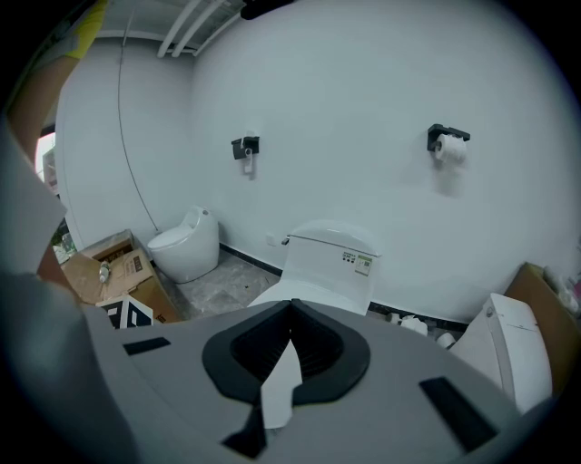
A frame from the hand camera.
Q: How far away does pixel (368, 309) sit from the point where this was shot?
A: about 81.2 centimeters
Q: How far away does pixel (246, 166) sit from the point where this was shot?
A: about 86.4 centimeters
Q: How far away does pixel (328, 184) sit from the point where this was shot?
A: about 68.8 centimeters
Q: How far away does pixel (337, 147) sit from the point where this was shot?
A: about 59.1 centimeters
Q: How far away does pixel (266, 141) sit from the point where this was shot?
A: about 77.1 centimeters
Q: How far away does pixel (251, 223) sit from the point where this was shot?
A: about 111.7 centimeters
